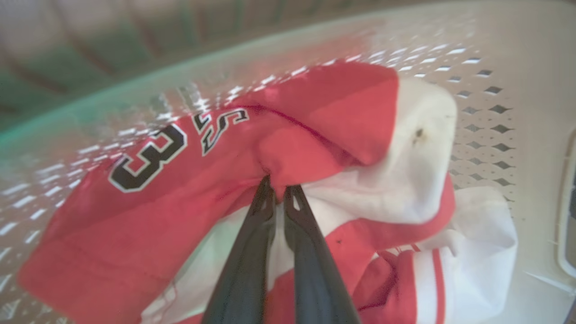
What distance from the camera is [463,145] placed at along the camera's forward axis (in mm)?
142

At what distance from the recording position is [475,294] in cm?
11.4

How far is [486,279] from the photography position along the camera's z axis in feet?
0.379
